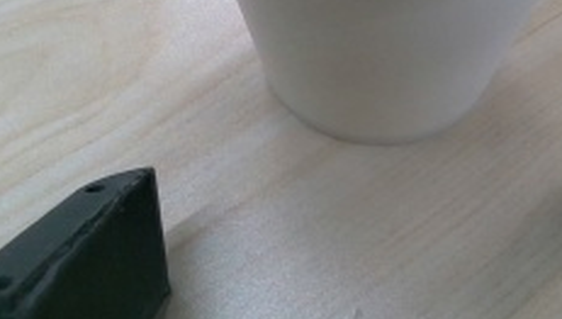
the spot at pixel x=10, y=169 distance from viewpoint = 13cm
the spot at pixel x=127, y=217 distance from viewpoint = 8cm
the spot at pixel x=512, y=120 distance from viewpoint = 12cm
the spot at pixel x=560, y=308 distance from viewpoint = 9cm
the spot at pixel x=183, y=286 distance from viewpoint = 11cm
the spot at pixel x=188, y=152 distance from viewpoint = 12cm
